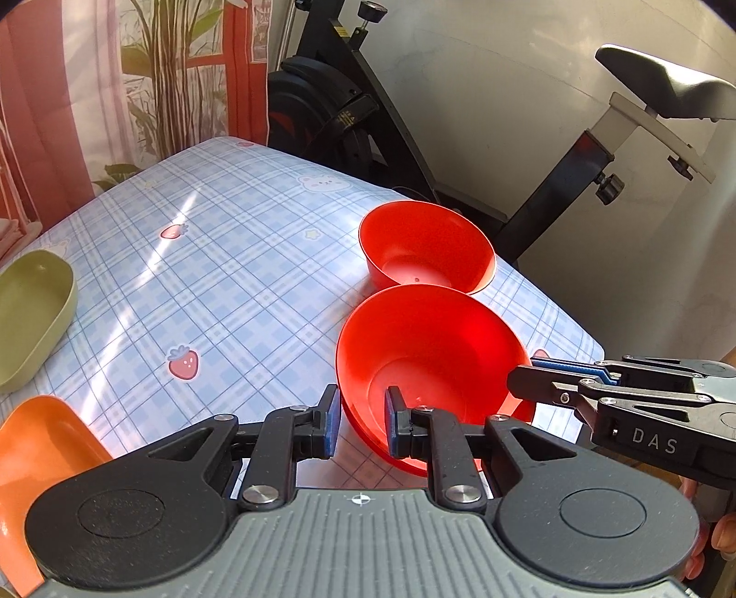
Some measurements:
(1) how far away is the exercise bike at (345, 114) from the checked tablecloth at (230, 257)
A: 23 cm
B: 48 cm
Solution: B
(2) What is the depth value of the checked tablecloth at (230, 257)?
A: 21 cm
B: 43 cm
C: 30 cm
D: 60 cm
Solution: C
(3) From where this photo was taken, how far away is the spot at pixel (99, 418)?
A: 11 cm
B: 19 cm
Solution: B
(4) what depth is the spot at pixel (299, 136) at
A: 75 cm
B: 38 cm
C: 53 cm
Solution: A
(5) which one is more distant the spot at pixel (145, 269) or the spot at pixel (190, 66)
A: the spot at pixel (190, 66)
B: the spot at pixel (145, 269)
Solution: A
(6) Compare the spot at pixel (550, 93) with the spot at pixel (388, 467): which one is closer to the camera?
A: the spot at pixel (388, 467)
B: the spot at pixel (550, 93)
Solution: A
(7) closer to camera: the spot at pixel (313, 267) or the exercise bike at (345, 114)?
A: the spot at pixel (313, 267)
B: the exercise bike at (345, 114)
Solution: A
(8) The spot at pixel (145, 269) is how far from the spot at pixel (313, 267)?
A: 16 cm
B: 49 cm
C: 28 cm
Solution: A
